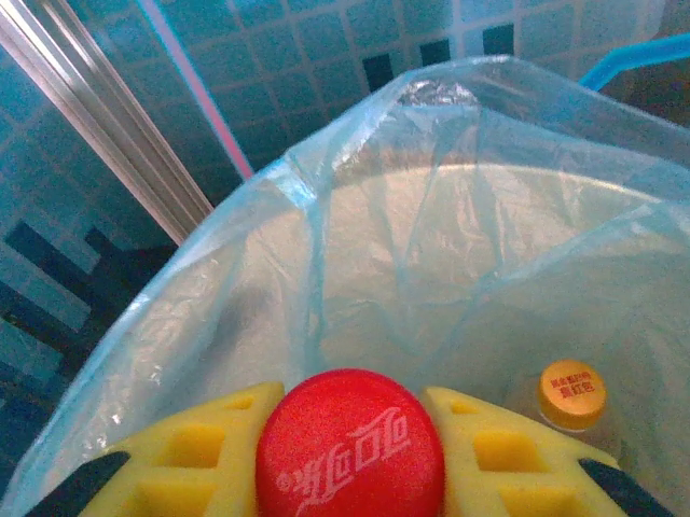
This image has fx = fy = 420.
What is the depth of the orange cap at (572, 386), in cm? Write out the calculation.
Real span ≈ 3.2 cm
Opposite edges: (572, 360), (572, 429)
Span in the image = 429 - 360 = 69 px
Distance from the camera = focal length * real span / span in the image = 420 * 3.2 / 69 = 19.5 cm
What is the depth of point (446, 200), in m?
0.20
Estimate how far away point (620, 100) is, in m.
0.31
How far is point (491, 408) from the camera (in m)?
0.08
